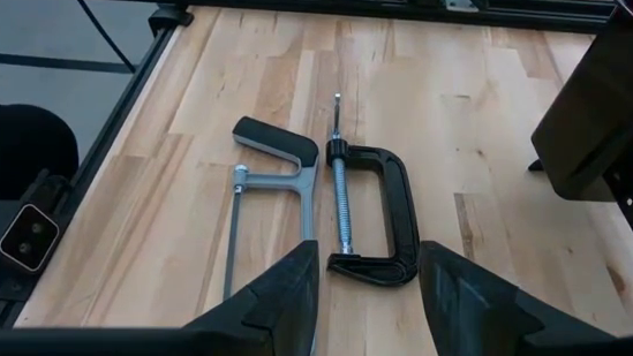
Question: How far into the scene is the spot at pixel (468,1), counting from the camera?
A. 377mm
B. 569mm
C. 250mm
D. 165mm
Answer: B

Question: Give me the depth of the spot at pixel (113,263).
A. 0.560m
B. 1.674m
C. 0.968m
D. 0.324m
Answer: D

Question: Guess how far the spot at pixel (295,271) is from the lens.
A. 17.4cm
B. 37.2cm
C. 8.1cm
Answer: C

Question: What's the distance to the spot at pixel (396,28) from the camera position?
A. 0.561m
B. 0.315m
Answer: A

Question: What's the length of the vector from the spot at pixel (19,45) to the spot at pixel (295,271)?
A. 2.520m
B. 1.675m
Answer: A

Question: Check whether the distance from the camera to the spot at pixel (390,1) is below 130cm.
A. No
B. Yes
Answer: B

